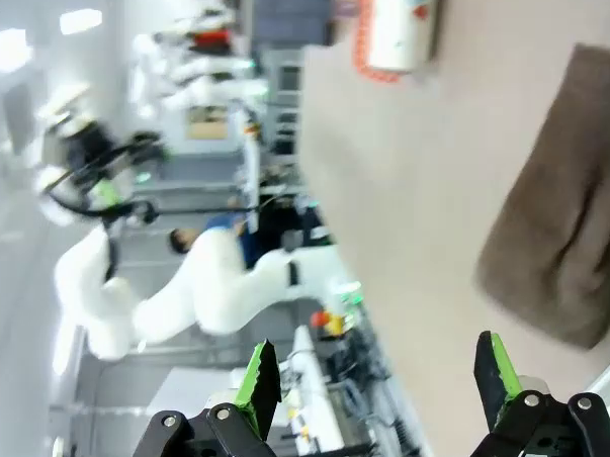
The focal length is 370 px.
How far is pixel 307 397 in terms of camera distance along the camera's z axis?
3.353 feet

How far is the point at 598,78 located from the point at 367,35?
21.2 centimetres

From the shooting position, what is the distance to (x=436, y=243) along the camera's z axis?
331 mm

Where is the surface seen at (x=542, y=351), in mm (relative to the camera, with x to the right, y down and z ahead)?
(160, 81, 203)

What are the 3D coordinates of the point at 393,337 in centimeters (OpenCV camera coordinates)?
(10.8, 13.2, 42.8)

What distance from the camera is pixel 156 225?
4201 millimetres

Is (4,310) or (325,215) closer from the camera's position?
(325,215)

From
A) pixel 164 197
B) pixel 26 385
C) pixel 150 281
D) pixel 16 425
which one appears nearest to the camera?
pixel 16 425

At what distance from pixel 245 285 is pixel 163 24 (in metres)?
5.230

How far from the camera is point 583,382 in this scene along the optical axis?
6.50 inches

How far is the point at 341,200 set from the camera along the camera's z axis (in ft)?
1.903

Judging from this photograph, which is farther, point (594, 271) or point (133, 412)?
point (133, 412)

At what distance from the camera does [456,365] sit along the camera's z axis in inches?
11.90

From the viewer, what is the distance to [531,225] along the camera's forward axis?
17.7cm

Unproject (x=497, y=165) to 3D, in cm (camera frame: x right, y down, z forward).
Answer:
(14.1, -4.7, 24.4)

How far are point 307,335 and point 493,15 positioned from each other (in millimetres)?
991

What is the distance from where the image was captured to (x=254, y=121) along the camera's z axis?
7.262 ft

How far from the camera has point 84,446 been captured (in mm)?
2167

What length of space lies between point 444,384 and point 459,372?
0.032 metres

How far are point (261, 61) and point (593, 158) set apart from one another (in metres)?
2.111

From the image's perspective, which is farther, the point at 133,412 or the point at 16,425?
the point at 133,412

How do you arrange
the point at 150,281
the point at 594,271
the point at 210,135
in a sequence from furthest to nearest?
the point at 150,281 → the point at 210,135 → the point at 594,271

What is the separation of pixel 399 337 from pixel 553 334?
0.837 feet
